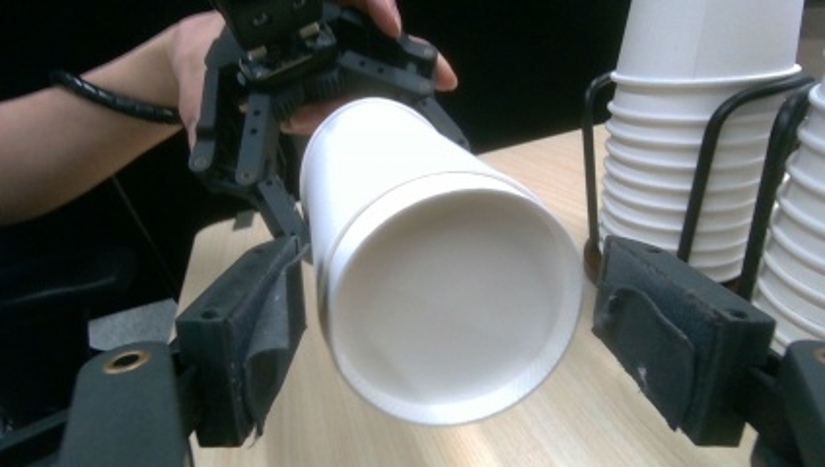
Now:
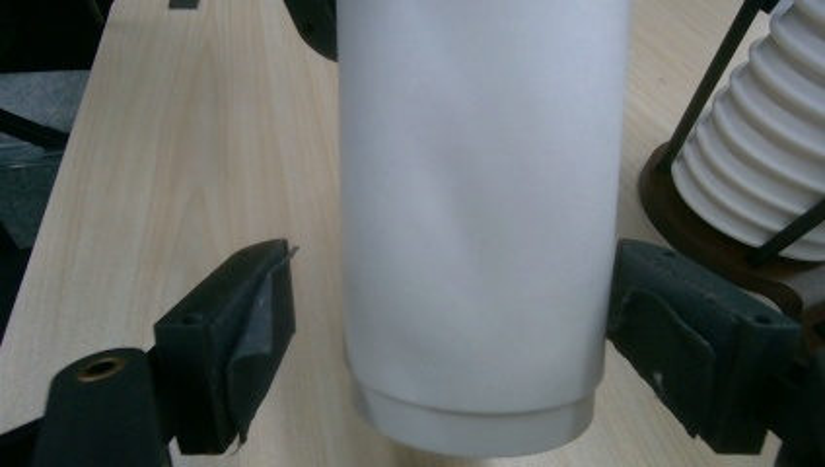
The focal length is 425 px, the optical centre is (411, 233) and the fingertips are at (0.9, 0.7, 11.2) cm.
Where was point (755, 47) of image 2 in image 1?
[608, 142]
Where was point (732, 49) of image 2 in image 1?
[595, 148]
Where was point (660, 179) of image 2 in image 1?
[594, 257]
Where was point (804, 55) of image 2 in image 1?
[636, 138]
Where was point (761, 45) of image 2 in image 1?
[610, 140]
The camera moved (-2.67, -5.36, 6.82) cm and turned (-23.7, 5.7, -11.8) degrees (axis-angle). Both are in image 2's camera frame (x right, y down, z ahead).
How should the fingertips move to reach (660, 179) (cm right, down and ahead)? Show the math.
Same point in image 1: (594, 257)
Lens distortion: small
Corrected for the turn = (594, 257) rotated by (23.7, -5.7, 11.8) degrees = (562, 113)
Disparity in x = 562 - 660 = -98 px
Pixels from centre = 562 - 411 = 151 px
Depth = (focal length * move right - pixels from centre * move ahead) / disparity = (425 * (-2.67) - 151 * 6.82) / (-98) = (-1134.75 - 1029.82) / (-98) = -2164.57 / (-98) = 22.1 cm
Right of the camera = (x - centre x) * depth / focal length = (660 - 411) * 22.1 / 425 = 12.9 cm
Down from the camera = (y - centre y) * depth / focal length = (179 - 233) * 22.1 / 425 = -2.8 cm
Offset = (right, down, depth) - fingertips = (12.9, -2.8, 22.1) - (0.9, 0.7, 11.2) = (12.0, -3.5, 10.9) cm
Between the fingers? no
